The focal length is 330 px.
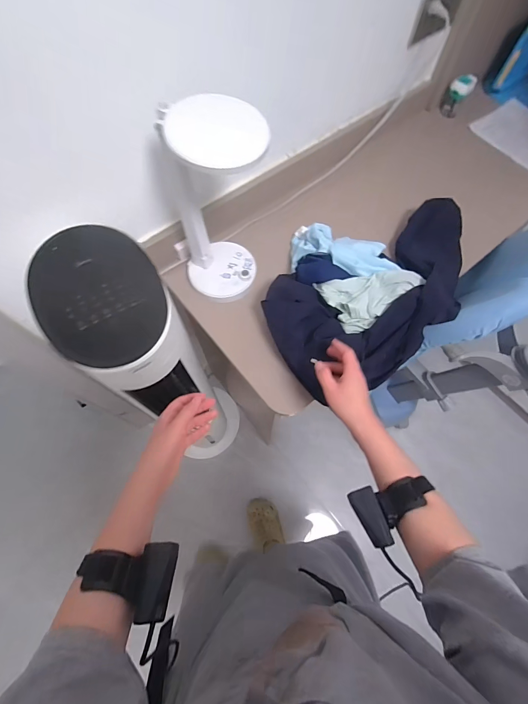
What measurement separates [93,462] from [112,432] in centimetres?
12.5

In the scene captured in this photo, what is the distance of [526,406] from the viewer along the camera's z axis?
1.360 meters

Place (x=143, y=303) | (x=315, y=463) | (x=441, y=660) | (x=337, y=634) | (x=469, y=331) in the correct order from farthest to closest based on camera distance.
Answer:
(x=315, y=463) > (x=469, y=331) > (x=143, y=303) > (x=337, y=634) > (x=441, y=660)

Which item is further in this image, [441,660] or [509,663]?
[441,660]

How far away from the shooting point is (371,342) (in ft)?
1.994

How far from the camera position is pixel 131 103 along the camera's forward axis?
0.743 metres

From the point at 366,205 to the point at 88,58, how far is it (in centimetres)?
92.6

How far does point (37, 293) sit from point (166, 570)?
0.413 meters

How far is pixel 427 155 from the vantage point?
104.2 centimetres

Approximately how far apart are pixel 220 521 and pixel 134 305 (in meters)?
1.113

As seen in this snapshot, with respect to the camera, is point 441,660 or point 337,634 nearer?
point 441,660

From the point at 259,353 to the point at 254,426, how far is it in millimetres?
791

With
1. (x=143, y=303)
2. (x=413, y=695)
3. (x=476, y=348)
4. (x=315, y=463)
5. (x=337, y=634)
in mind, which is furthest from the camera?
(x=315, y=463)

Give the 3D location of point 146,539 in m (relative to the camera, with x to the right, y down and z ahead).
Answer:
(-0.139, 0.221, 0.396)

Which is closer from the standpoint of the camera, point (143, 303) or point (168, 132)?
point (168, 132)

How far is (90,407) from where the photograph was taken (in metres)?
1.232

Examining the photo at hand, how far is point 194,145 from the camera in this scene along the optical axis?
1.395 ft

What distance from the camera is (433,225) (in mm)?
750

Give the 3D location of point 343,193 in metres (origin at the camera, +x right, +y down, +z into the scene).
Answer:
(0.297, -0.591, 1.220)

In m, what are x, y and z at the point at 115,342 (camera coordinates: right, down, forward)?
(-0.218, -0.015, 0.493)

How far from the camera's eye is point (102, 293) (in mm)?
503

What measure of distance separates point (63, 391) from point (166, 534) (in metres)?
0.658

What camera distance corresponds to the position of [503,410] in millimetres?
1458
